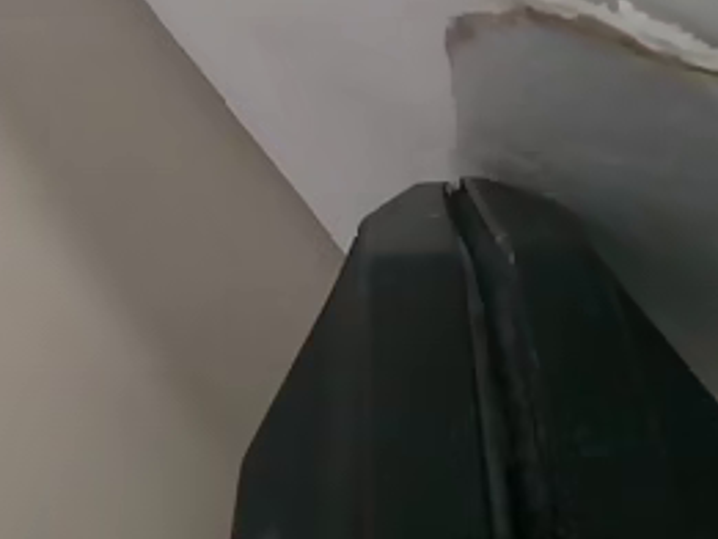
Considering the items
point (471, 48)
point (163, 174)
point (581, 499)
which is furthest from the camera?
point (163, 174)

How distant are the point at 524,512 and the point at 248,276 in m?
0.082

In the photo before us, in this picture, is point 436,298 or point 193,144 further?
point 193,144

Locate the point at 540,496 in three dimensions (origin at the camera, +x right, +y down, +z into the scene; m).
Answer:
(0.010, 0.012, 0.061)

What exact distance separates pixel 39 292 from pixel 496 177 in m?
0.071

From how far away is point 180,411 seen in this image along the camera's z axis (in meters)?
0.131

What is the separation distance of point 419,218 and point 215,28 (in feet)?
0.226

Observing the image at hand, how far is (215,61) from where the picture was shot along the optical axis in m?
0.147

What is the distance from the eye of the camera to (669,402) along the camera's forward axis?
6.9 centimetres

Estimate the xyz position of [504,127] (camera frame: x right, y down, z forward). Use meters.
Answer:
(0.012, -0.012, 0.087)

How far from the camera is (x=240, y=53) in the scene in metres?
0.139

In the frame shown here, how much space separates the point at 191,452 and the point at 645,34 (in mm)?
78

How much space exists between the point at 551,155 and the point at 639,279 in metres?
0.012

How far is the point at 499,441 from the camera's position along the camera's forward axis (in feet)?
0.216

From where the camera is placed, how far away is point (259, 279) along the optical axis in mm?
140

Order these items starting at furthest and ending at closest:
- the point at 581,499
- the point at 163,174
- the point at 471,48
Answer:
1. the point at 163,174
2. the point at 471,48
3. the point at 581,499

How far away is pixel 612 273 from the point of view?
0.079 meters

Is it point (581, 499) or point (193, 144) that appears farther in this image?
point (193, 144)

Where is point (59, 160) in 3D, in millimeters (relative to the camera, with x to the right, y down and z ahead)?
(-41, -15, 150)

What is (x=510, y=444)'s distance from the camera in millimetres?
66

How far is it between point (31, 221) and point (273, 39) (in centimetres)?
4.3

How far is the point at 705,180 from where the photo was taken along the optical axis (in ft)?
0.238
